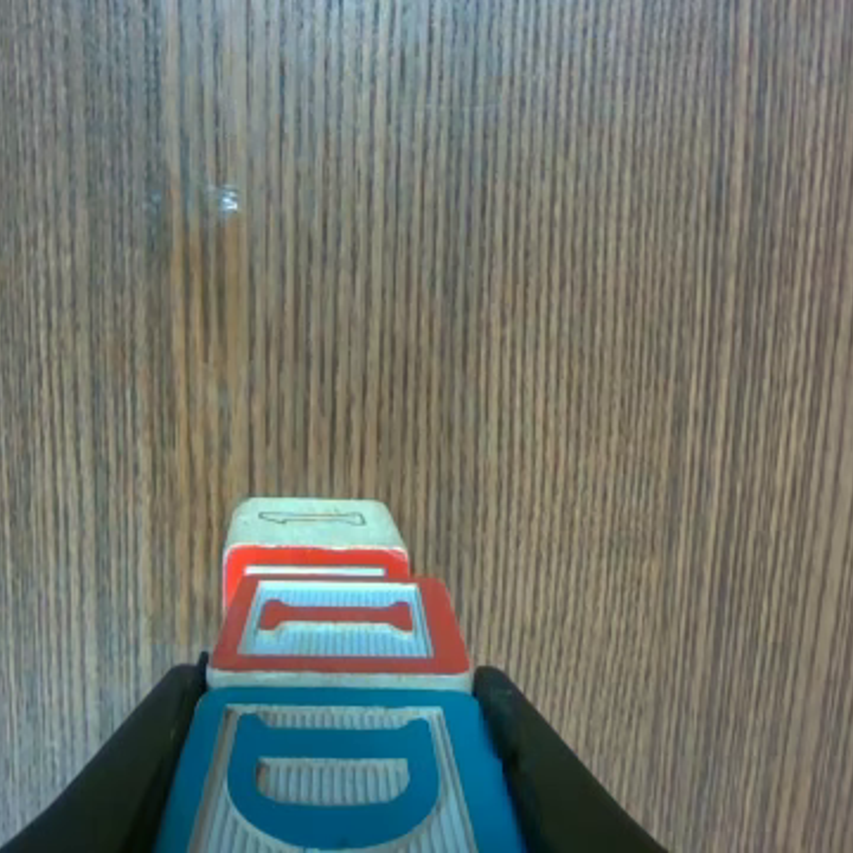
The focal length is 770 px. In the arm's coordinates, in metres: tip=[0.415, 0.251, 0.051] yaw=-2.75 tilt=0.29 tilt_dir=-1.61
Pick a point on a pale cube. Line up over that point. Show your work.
Pale cube: at (313, 520)
Spot straight below the gripper: (307, 549)
Offset right in the picture ~ 0.000 m
Offset up in the picture ~ 0.011 m
Picture right, in the arm's axes = (cos(yaw), sin(yaw)) = (cos(-2.75), sin(-2.75)) = (-0.924, -0.382)
Picture up, in the arm's axes = (-sin(yaw), cos(yaw)) = (0.382, -0.924)
Move = offset right * picture right + offset up * picture up = 0.000 * (-0.924, -0.382) + 0.011 * (0.382, -0.924) = (0.004, -0.010) m
Target = tip + move = (0.415, 0.251) + (0.004, -0.010) = (0.419, 0.241) m
Length of the move = sqrt(0.004**2 + (-0.010)**2) = 0.011 m
Lined up before moving (within 0.02 m)? 0.011 < 0.02, so yes
